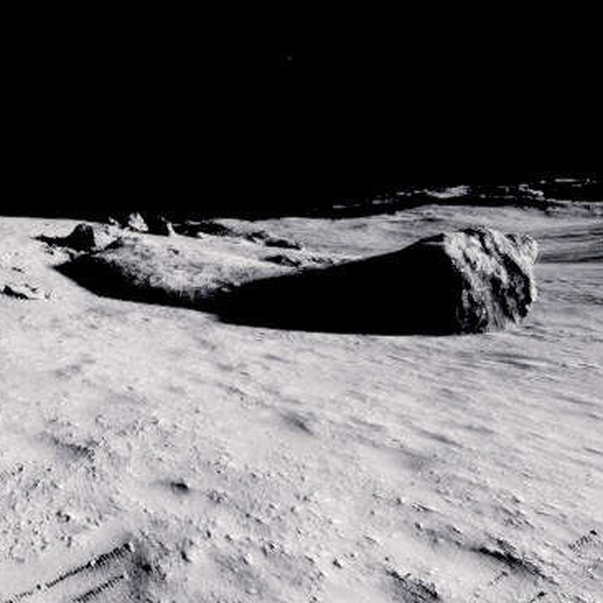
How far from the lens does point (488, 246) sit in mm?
29835

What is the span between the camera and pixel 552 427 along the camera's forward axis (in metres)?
8.95

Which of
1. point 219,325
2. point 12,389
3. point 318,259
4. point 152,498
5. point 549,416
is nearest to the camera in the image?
point 152,498

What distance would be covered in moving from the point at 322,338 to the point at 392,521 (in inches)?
634

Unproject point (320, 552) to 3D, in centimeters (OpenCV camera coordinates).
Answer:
(13, 195, 397)

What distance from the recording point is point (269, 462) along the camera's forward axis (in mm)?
5674

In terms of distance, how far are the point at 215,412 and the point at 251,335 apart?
1089 centimetres

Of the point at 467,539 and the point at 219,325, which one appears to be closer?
the point at 467,539

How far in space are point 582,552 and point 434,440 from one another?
2830mm

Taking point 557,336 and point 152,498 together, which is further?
point 557,336

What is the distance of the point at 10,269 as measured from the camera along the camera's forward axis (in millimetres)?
23522

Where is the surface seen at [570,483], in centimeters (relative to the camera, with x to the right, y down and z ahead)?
(290, 205, 621)

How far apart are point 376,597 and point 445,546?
108cm

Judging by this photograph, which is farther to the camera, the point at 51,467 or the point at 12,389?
the point at 12,389

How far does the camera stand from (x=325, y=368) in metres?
12.9

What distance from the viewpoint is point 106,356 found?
10500 millimetres

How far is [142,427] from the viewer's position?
6.26 meters

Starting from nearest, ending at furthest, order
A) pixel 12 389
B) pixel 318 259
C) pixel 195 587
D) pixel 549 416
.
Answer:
pixel 195 587
pixel 12 389
pixel 549 416
pixel 318 259

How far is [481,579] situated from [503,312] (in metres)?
26.2

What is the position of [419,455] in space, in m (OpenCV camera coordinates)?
(1.39, 1.91, 6.59)

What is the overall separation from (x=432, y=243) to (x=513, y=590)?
23.7 m

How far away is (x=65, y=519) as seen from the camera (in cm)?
384

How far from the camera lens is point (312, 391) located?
9.78 m
